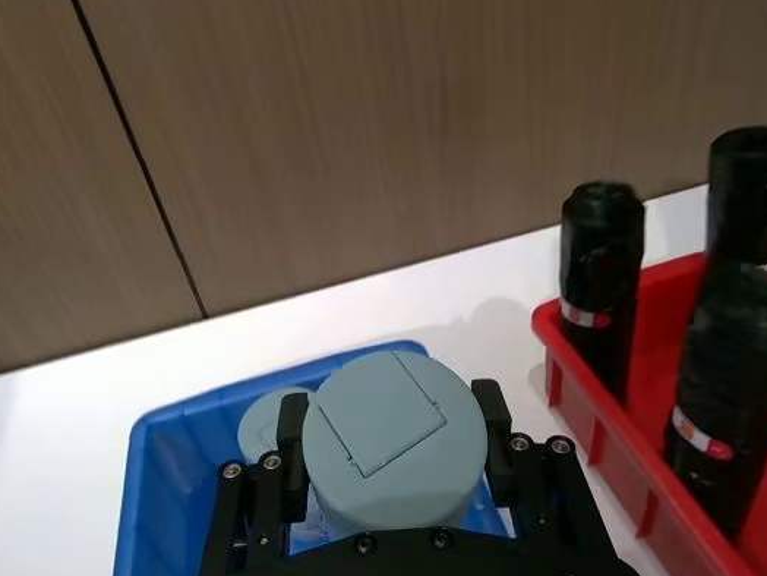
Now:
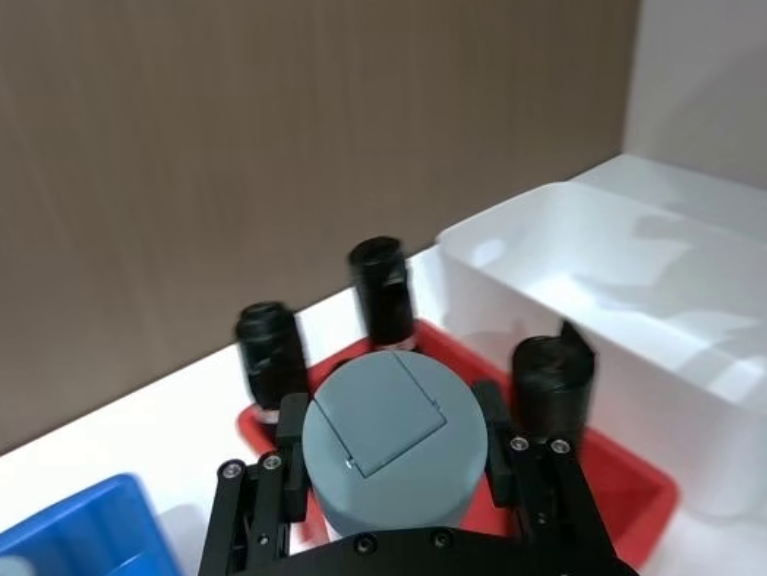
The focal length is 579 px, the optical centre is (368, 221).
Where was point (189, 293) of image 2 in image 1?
[477, 173]
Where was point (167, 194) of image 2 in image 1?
[476, 55]
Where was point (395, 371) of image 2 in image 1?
moved
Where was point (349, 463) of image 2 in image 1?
moved
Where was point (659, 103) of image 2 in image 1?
out of view
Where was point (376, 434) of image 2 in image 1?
moved
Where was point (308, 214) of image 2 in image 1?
[623, 103]
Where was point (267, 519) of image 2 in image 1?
on the gripper
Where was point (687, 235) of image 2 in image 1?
out of view
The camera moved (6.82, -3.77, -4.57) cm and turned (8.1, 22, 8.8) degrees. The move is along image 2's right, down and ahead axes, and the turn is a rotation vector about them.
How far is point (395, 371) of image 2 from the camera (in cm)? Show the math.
Same point in image 1: it moved, so can't triangulate
Depth ≈ 16.5 cm
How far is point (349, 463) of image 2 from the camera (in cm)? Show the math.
Same point in image 1: it moved, so can't triangulate
Depth ≈ 15.4 cm
